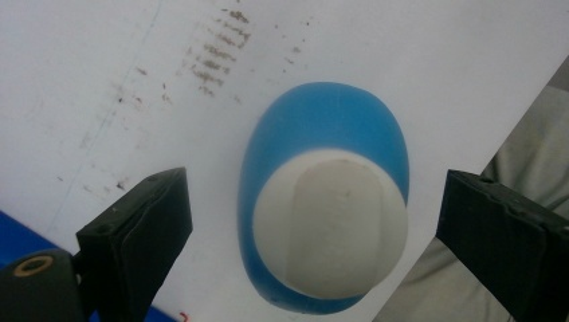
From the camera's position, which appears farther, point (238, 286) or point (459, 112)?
point (238, 286)

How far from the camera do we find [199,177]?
25.6cm

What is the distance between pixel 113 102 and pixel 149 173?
0.227 feet

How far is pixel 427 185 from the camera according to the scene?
244 millimetres

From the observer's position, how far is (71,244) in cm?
27.1

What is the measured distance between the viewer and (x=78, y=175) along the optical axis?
263 mm

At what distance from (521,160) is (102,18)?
483mm

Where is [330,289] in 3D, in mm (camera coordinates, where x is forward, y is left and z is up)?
(60, -10, -27)

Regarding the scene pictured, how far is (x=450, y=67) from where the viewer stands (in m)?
0.232

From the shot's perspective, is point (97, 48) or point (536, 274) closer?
point (536, 274)

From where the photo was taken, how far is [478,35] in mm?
228

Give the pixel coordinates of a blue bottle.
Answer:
(329, 222)

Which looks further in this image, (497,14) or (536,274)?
(497,14)

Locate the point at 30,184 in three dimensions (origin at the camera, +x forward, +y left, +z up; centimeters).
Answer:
(26.7, 23.5, -2.1)

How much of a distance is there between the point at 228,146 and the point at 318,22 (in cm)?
12.6

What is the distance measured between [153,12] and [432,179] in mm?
272

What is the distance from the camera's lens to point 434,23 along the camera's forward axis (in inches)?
9.00

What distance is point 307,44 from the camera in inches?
9.32
